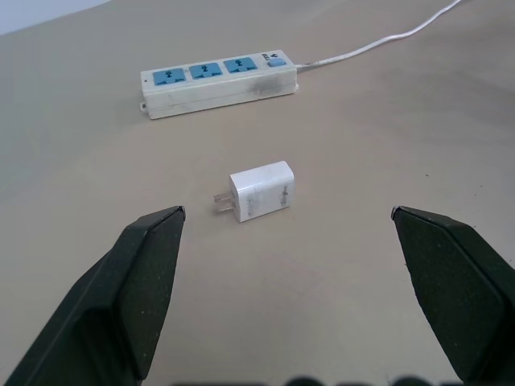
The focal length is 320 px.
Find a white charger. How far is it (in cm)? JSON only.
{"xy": [263, 189], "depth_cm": 23.5}
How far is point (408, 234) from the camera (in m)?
0.094
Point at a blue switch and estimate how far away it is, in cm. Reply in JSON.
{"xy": [274, 62], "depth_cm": 36.4}
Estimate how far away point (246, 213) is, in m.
0.247
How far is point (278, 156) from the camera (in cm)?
31.1
